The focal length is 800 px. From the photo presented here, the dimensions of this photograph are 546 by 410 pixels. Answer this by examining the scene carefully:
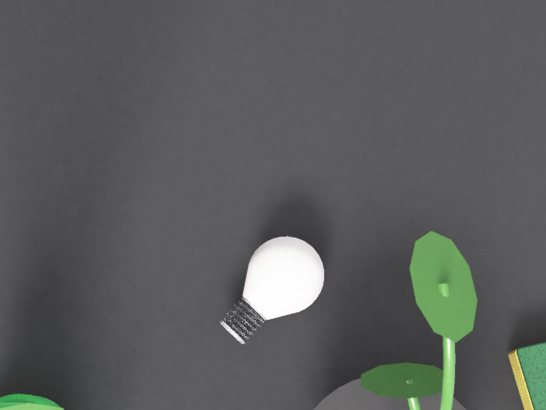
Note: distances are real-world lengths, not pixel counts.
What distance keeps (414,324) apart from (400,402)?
13.1cm

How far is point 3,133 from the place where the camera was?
2.231 ft

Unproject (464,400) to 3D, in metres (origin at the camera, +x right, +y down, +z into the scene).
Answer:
(0.144, 0.147, 0.606)

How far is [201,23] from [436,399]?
0.38 meters

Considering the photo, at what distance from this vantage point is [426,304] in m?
0.26

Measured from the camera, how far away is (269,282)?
0.58 metres

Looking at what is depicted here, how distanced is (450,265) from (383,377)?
6.2cm

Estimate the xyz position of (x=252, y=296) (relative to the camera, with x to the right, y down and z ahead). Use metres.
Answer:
(-0.015, 0.067, 0.589)

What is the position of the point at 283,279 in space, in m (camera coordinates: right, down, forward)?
(0.008, 0.054, 0.579)

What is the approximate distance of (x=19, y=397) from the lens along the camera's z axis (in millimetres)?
585

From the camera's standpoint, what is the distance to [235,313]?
0.59m

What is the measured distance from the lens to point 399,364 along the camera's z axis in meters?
0.32

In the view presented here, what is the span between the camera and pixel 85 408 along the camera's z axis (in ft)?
2.02

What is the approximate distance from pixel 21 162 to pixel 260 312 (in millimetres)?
247

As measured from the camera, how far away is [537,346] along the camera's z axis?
584mm

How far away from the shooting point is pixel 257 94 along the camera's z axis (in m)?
0.68

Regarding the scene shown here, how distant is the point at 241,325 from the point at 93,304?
129mm
